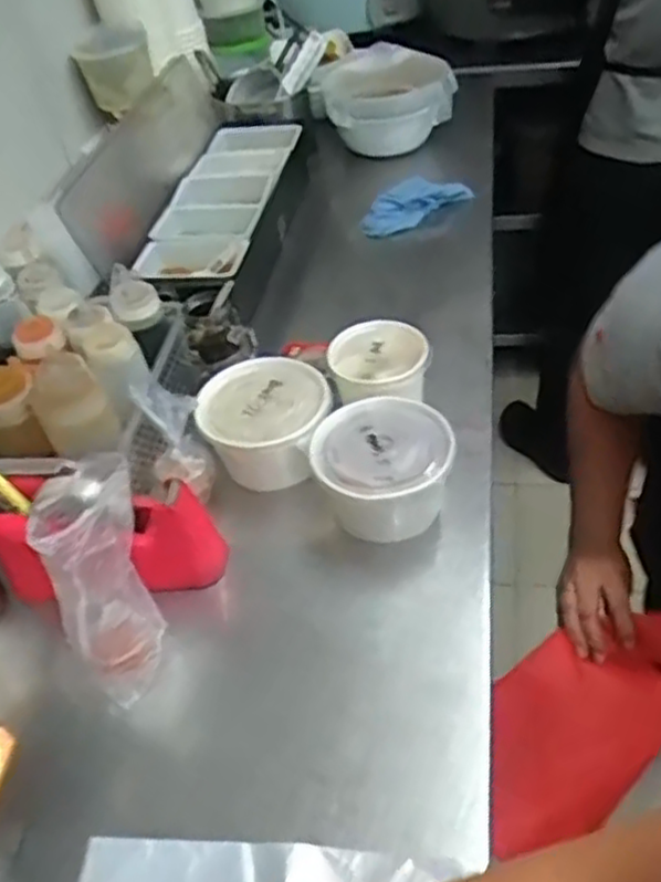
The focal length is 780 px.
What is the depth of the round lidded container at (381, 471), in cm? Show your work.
Edge pixels: (308, 454), (455, 454)
Actual size ≈ 14.3 cm
Size in the image = 455 - 308 = 147 px
Depth = focal length · actual size / size in the image = 780 · 14.3 / 147 = 75.9 cm
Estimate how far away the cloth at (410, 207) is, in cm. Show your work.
Edge pixels: (363, 233), (461, 183)
Actual size ≈ 16.6 cm
Size in the image = √((461 - 363)² + (233 - 183)²) = 110 px
Depth = focal length · actual size / size in the image = 780 · 16.6 / 110 = 117.7 cm
